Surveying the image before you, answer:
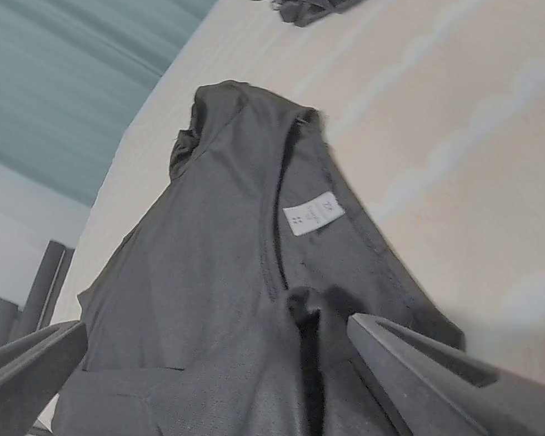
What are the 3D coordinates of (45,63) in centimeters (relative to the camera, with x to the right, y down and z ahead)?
(-141.2, -97.0, 128.5)

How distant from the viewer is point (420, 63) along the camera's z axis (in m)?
0.159

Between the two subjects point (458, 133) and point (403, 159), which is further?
point (403, 159)

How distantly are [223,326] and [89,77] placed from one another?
1.950 meters

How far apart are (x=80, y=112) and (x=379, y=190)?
214.8 centimetres

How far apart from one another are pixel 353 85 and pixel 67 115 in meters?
2.159

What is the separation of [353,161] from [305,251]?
0.062 metres

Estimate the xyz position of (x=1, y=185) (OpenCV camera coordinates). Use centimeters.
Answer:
(-221.5, -20.4, 170.5)

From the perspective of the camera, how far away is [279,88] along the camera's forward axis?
28.2 cm

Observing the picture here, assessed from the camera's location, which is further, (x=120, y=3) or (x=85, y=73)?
(x=85, y=73)

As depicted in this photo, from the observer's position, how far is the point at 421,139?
5.73 inches

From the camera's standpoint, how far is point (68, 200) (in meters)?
2.168

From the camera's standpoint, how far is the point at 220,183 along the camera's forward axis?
284 mm

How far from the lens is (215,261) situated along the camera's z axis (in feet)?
0.781

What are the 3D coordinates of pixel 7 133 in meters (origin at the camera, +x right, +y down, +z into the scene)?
(-2.023, -0.610, 1.557)

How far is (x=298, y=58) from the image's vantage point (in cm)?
27.7

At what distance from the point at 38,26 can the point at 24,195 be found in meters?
1.437

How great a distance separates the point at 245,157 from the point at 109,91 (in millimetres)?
1832

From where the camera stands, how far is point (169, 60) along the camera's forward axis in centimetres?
149.8

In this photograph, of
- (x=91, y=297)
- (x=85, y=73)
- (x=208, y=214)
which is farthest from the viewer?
(x=85, y=73)

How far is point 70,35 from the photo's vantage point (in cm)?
121.0

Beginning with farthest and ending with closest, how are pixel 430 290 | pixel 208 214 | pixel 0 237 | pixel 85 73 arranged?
pixel 0 237 → pixel 85 73 → pixel 208 214 → pixel 430 290

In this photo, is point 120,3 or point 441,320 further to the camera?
point 120,3
